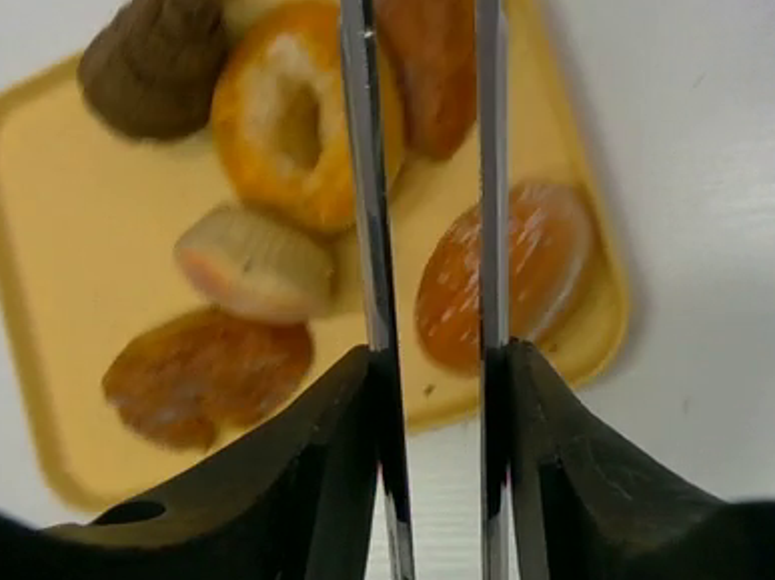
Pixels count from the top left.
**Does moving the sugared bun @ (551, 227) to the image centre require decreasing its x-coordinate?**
yes

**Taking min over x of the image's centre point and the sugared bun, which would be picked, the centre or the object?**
the centre

